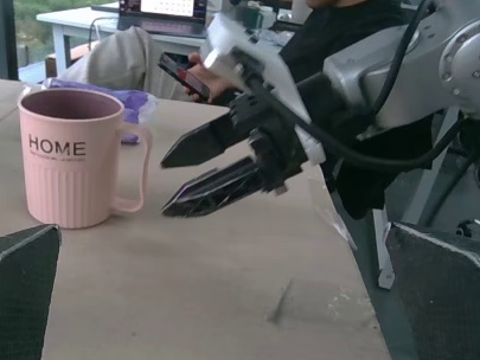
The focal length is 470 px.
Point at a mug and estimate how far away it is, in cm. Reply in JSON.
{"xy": [76, 155], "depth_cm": 35.1}
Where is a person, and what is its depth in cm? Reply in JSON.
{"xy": [341, 7], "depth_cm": 90.4}
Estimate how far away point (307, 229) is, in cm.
42.4
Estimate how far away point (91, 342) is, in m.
0.278
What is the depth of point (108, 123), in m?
0.347
